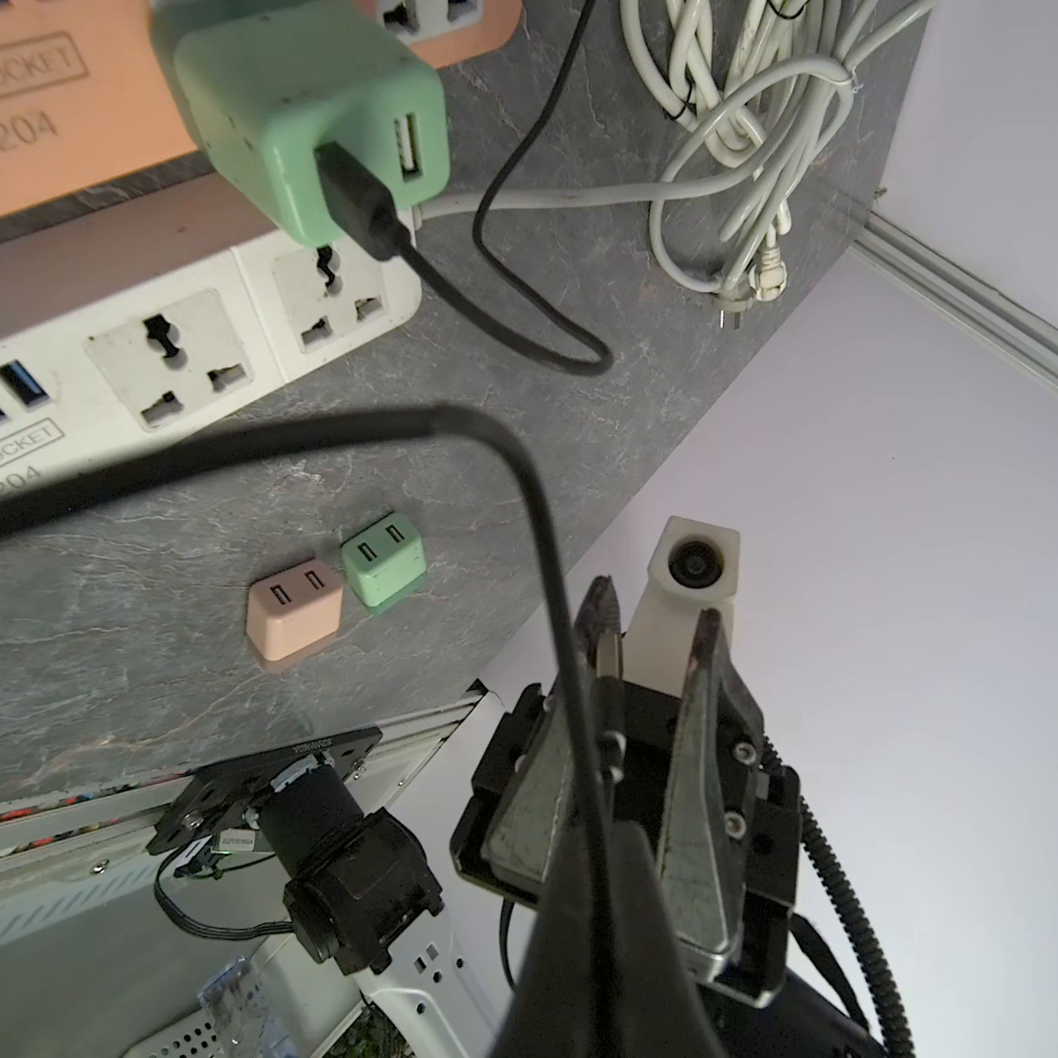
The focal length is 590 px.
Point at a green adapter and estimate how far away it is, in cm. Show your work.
Pixel: (384, 563)
Opposite edges: (365, 529), (408, 595)
Size in the image = √((408 − 365)² + (595 − 529)²) = 79 px
Actual size ≈ 4.6 cm
Depth = focal length × actual size ÷ size in the image = 590 × 4.6 ÷ 79 = 34.4 cm
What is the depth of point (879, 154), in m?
0.569
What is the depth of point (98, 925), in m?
0.406
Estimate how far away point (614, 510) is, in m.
0.668
